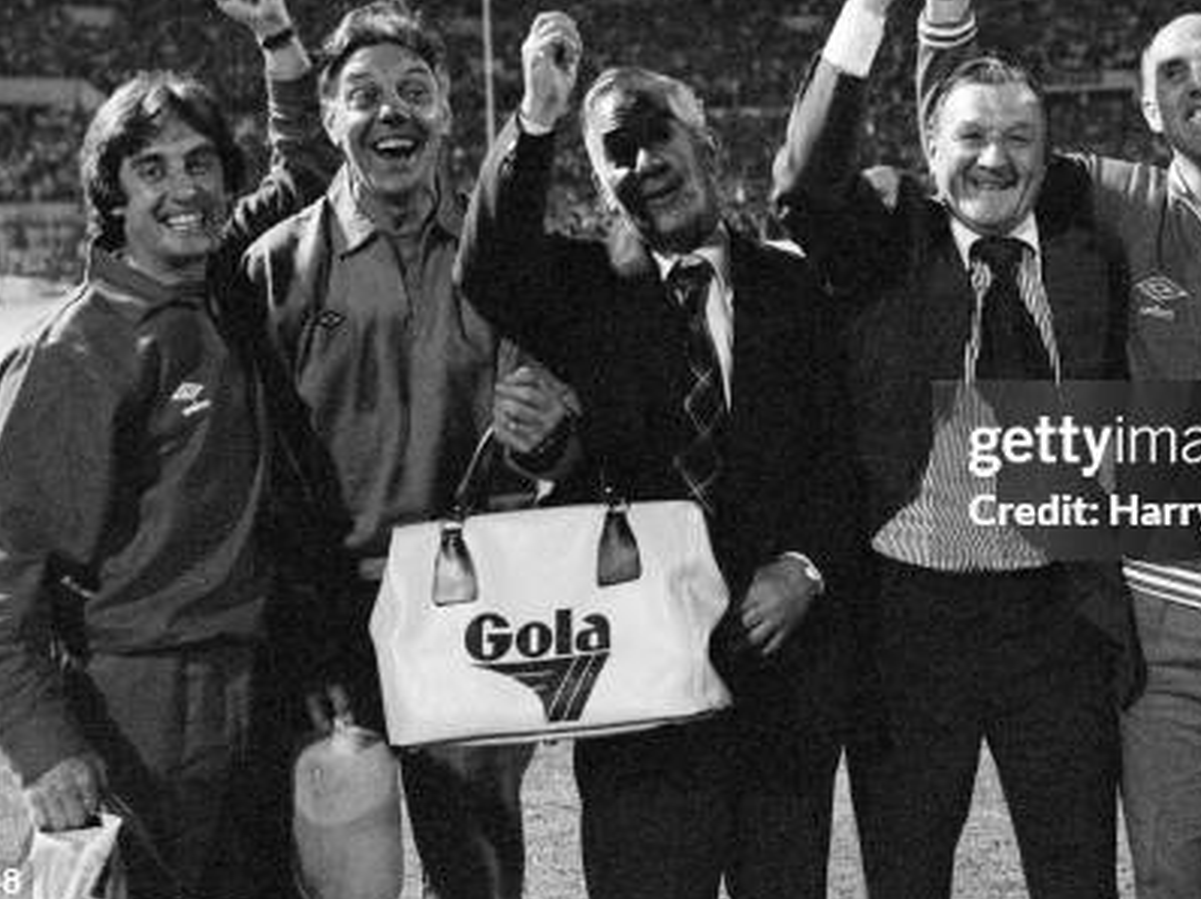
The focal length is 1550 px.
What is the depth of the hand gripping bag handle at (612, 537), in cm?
255.3
